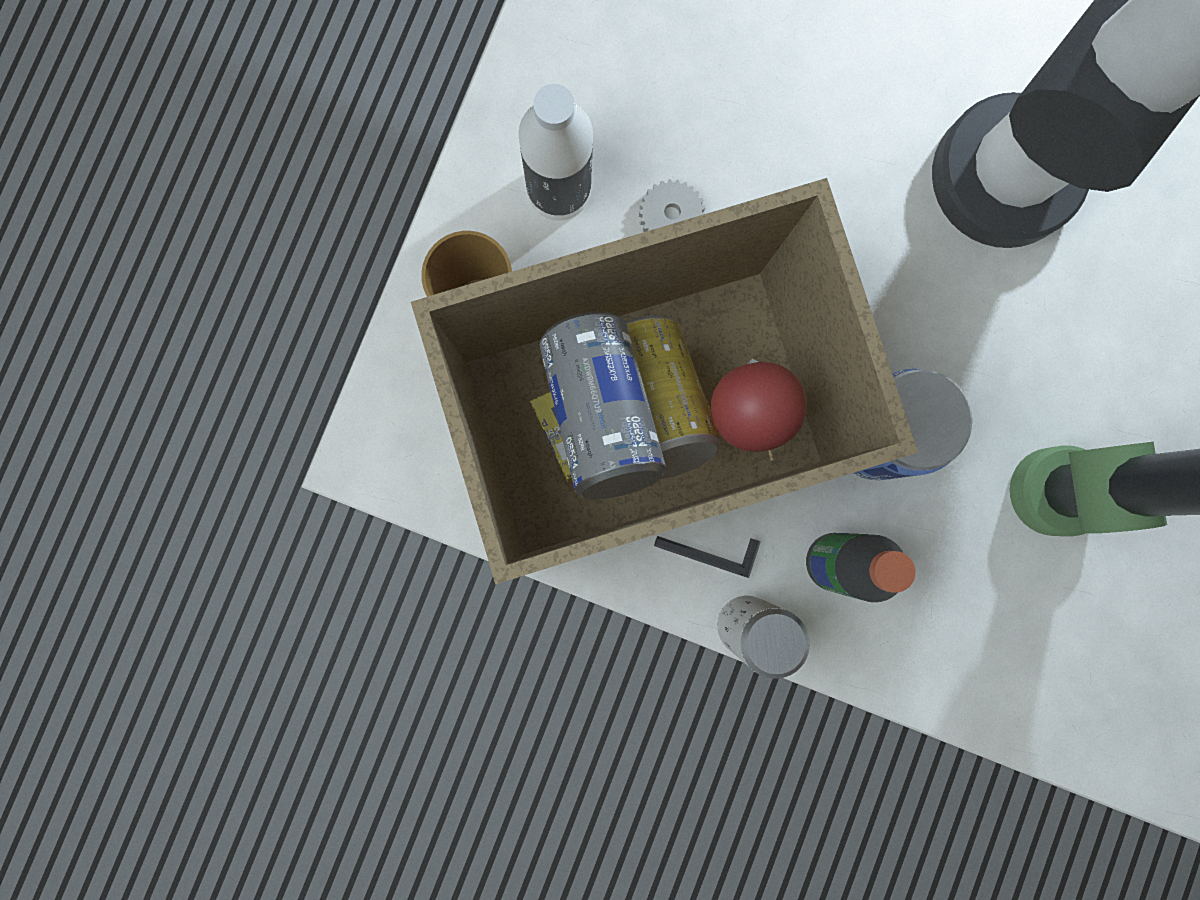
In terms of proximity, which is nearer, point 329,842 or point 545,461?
point 545,461

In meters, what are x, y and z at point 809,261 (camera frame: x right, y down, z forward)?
(0.158, -0.143, 0.740)

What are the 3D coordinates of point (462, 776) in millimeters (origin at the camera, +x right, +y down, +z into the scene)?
(-214, 508, 1522)

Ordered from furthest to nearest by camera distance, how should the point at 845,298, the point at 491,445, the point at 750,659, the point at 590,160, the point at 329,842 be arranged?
the point at 329,842, the point at 491,445, the point at 590,160, the point at 750,659, the point at 845,298

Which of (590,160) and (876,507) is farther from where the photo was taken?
(876,507)

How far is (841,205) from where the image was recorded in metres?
0.903

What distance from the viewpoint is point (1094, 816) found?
60.58 inches

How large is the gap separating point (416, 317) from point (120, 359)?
109.7 cm

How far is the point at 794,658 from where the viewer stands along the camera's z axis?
740 mm

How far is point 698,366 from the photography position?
0.887 meters

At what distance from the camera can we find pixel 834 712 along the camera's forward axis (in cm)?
154.1

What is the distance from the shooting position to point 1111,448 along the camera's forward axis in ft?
2.479

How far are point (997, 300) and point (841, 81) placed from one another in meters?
0.250

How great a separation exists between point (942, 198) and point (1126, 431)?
271mm

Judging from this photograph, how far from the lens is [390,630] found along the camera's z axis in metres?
1.535

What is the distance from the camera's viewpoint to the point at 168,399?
1.553m

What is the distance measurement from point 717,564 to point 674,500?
0.224 feet
